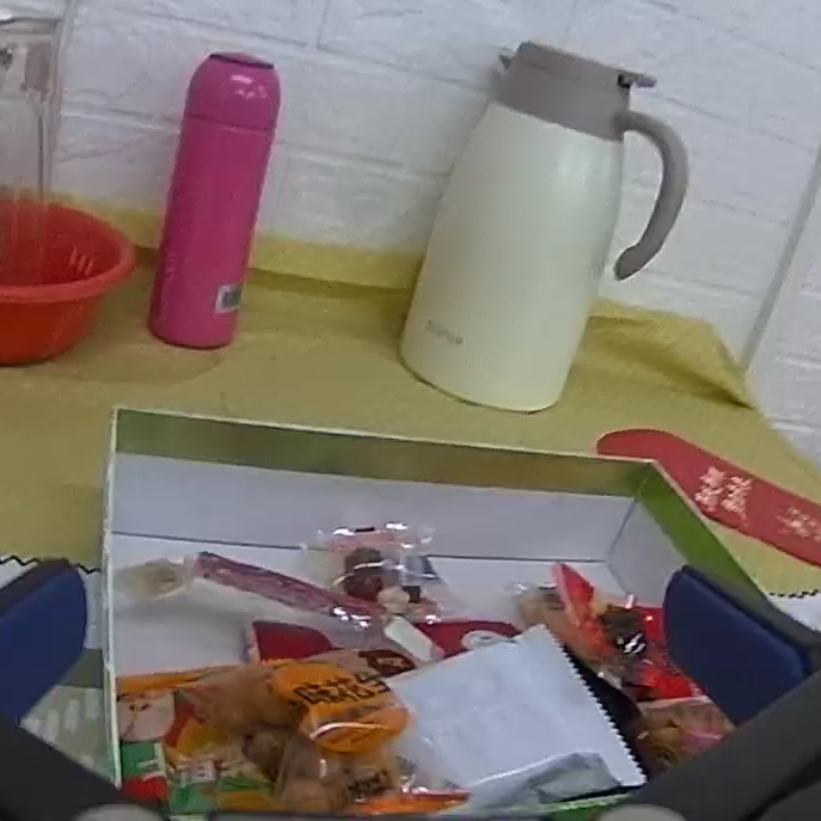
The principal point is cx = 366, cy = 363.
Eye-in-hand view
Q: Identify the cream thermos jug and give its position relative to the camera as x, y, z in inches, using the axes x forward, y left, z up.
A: (24.0, -3.8, 3.0)
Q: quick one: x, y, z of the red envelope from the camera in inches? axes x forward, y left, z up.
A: (23.6, -10.4, -4.3)
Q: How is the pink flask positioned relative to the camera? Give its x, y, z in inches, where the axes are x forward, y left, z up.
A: (22.6, 4.4, 4.0)
